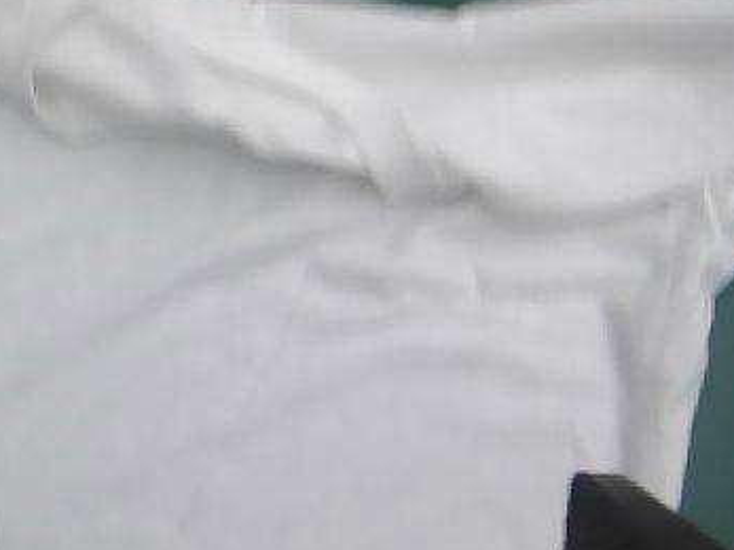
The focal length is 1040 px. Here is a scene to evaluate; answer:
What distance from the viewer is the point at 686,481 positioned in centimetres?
37.9

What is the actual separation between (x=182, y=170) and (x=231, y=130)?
2.9 centimetres

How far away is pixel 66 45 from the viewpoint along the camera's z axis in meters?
0.446

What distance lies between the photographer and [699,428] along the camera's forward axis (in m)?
0.385

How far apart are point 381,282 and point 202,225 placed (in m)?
0.083

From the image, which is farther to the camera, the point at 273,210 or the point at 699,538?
the point at 273,210

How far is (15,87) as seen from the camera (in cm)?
46.0

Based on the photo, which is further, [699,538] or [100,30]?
[100,30]

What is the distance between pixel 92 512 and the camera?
1.311 ft

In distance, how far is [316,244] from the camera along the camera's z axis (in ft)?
1.413

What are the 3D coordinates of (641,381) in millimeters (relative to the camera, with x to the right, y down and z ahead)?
(99, 39, 393)

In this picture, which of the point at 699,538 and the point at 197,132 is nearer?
the point at 699,538

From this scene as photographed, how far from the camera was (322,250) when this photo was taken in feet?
1.409

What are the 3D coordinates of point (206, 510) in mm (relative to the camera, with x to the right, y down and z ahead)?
(-60, 88, 384)

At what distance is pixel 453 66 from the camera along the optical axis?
0.449 metres

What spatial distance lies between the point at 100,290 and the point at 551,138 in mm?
197

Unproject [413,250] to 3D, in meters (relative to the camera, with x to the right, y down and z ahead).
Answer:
(0.018, -0.010, 0.424)

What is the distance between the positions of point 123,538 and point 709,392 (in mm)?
222

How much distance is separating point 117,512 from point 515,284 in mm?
178

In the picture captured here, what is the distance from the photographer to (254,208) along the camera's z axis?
440mm

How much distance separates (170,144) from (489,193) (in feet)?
0.463
